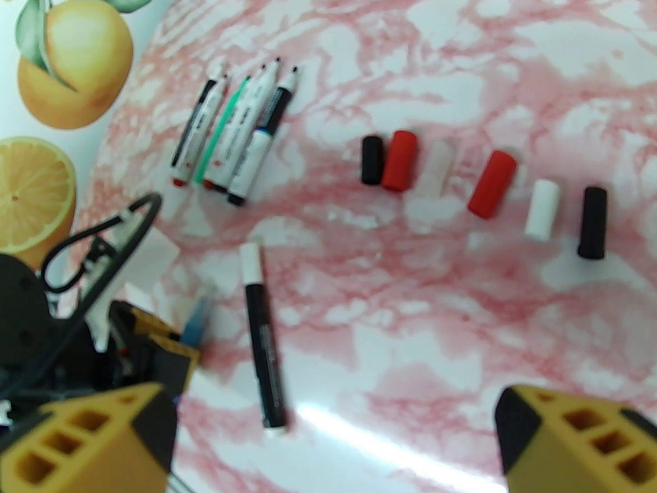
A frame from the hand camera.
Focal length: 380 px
**Question:** Would telling the robot to swing its gripper rightward in the camera frame send it away from it or toward it, with respect to the black cap near (591, 249)?
**Answer:** toward it

**Question:** If the gripper must move away from the white cap near (546, 191), should it shift right or left in this view?
**Answer:** left

**Question:** A list of the two items meant to run from left to right was accidentally written right to left. Which item heads that mistaken list, the black cap near (591, 249) or the red cap near (491, 187)?
**Answer:** the black cap

**Question:** Going by the picture, should the white cap near (546, 191) be shifted right or left to make it less off-centre?
**Answer:** left

**Question:** Turn this picture through a half turn: is the red cap near (491, 187) then on the left or right of it?
**Answer:** left

